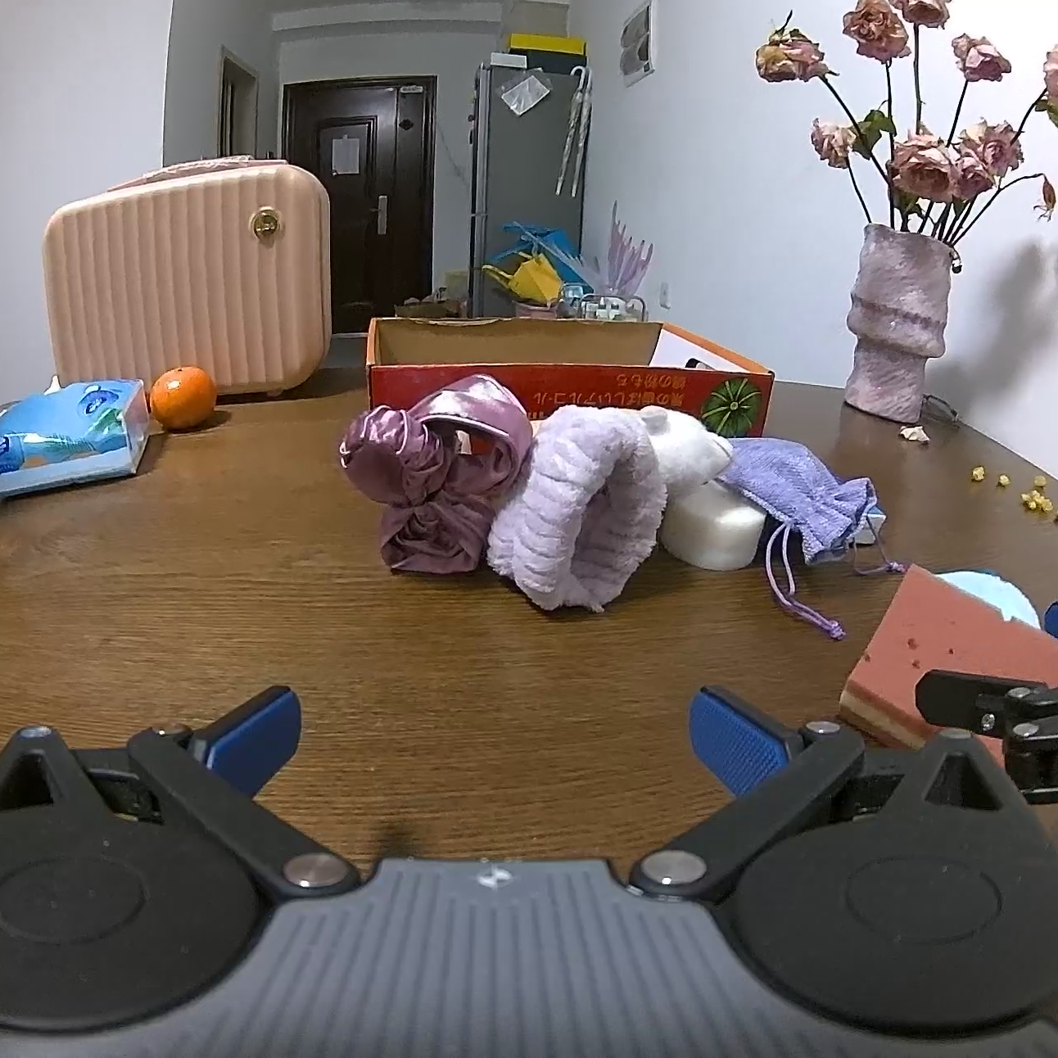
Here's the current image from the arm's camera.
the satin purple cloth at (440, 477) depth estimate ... 0.280 metres
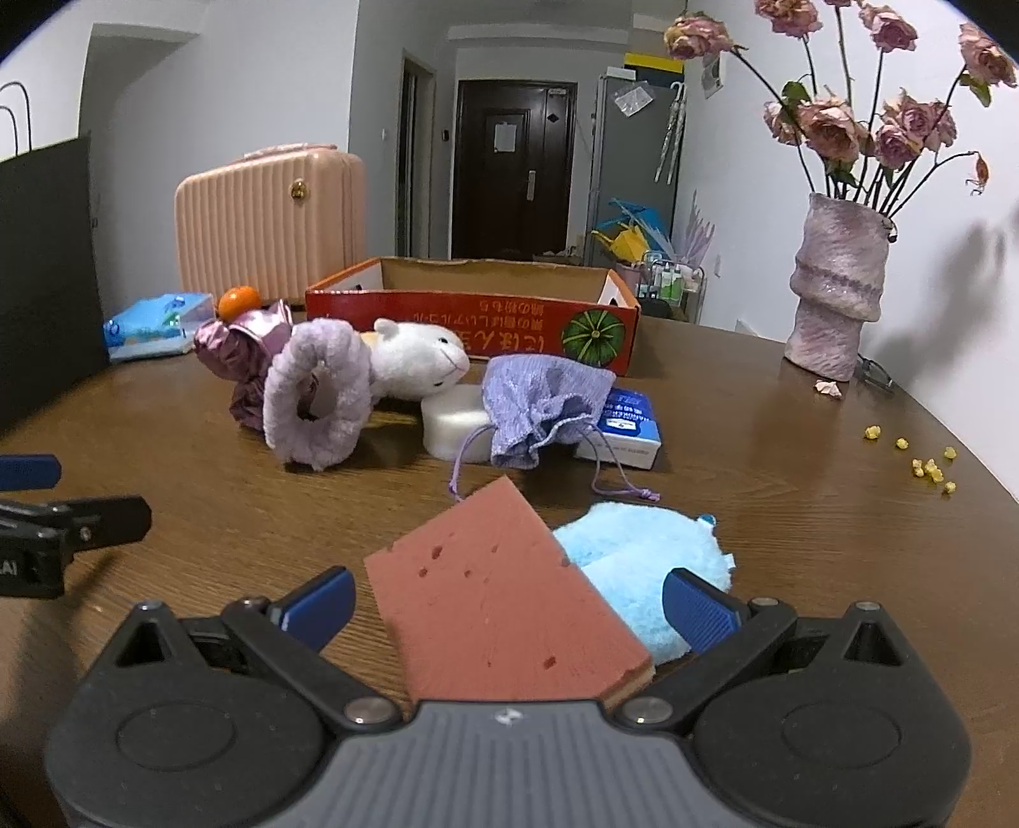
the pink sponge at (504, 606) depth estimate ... 0.148 metres
